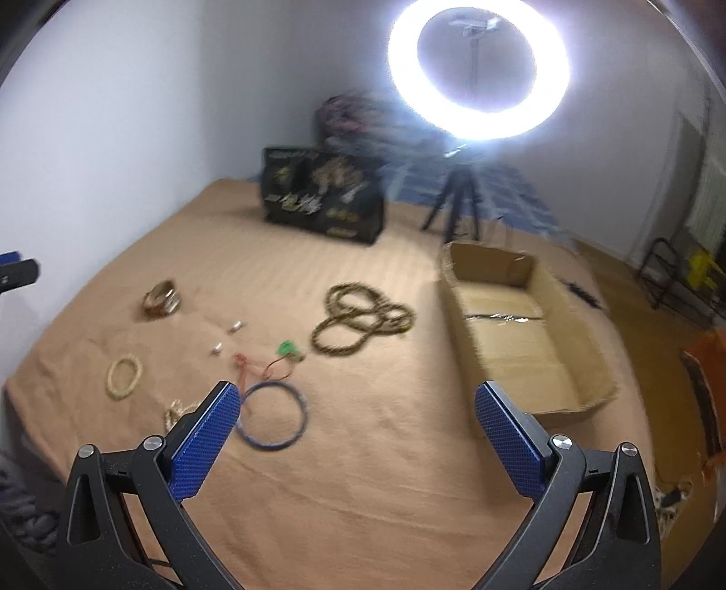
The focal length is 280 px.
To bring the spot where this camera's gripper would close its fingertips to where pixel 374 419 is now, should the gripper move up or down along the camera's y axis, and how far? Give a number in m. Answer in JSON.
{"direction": "down", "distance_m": 0.073}

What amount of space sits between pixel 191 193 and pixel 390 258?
0.541 metres

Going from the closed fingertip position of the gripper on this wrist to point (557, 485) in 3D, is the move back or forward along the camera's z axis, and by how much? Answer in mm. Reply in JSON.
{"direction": "back", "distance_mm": 85}

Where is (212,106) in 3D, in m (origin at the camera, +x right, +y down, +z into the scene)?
(-0.378, -0.510, 0.524)

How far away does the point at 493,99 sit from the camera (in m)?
0.289

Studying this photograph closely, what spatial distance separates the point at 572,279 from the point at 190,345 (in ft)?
2.239

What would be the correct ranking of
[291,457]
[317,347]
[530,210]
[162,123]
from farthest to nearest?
1. [530,210]
2. [162,123]
3. [317,347]
4. [291,457]

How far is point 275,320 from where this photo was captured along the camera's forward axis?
0.331m

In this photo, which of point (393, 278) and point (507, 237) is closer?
point (393, 278)

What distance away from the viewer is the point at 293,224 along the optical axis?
0.499 metres

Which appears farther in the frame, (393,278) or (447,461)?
(393,278)

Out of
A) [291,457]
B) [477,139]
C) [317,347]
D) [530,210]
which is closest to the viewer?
[291,457]

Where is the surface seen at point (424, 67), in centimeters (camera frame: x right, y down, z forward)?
(10.1, -35.1, 30.1)

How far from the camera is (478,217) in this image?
45.0 cm

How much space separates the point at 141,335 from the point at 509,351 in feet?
1.561

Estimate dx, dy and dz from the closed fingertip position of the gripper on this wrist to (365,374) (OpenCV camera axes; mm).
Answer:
(7, 38, 152)

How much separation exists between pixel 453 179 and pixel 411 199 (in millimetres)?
295

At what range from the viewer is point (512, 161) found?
131.0cm

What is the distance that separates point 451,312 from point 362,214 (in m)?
0.224

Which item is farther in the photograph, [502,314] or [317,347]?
[502,314]

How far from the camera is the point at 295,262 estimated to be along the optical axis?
1.379 feet

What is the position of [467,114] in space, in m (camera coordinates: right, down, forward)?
(0.163, -0.277, 0.323)

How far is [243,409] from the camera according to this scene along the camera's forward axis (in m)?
0.241

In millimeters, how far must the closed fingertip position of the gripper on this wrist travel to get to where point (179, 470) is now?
90

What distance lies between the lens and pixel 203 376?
0.263 m

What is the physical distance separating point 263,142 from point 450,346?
877 mm

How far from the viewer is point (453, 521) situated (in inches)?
6.71
